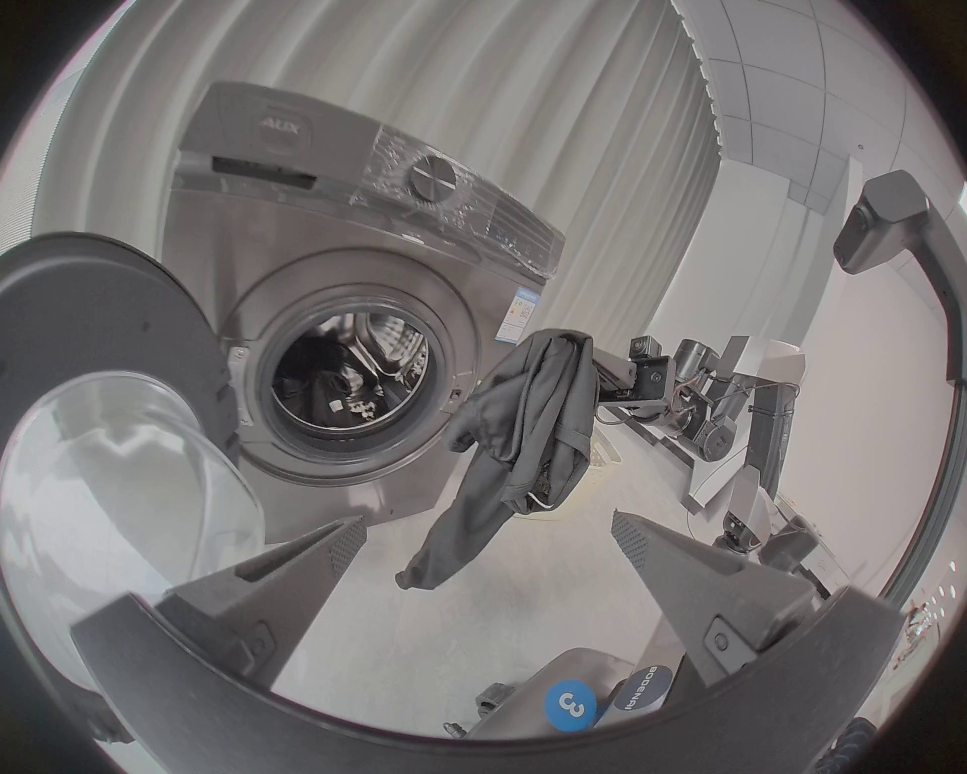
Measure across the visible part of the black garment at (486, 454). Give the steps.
Actual size ≈ 13.0 cm
Edge pixels: (447, 425), (554, 507)
Size in pixels = √((554 - 447)² + (507 - 425)²) = 135 px
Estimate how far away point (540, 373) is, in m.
0.219
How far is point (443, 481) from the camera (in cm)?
70.1
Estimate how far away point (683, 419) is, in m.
0.305
